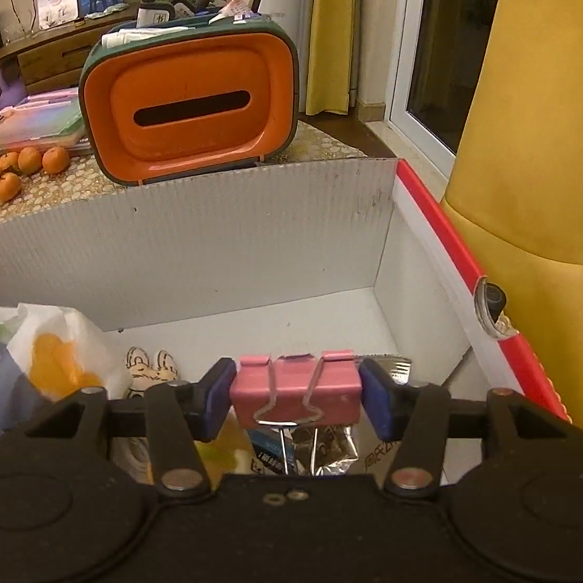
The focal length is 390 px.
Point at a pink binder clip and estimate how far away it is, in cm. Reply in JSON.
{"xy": [288, 392], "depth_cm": 12.0}
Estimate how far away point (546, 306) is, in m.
0.279
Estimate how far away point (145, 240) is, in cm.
19.9
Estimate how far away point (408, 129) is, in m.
1.331
